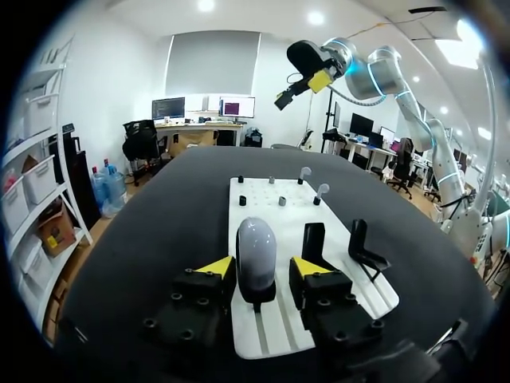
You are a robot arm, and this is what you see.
Not the length, the width: how wide is the pale grey earbud case? -> 0.025 m
